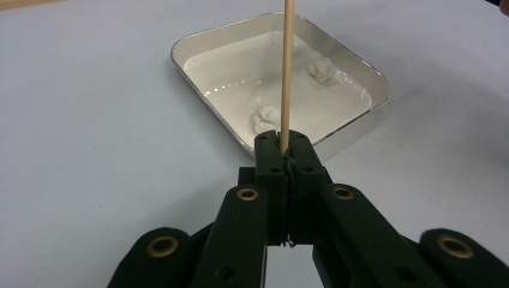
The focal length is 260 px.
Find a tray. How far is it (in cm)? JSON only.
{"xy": [227, 58], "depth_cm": 24.7}
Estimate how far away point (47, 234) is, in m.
0.142
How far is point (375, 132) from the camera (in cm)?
21.4
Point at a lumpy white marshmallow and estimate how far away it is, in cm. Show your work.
Position in the image: (321, 67)
Endpoints: (317, 60), (327, 80)
Apparent span = sqrt((327 - 317)**2 + (80 - 60)**2) = 22 px
Actual span ~ 2.2 cm
Distance from the camera = focal length * actual span / apparent span = 260 * 2.2 / 22 = 26.0 cm
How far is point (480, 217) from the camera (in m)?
0.179
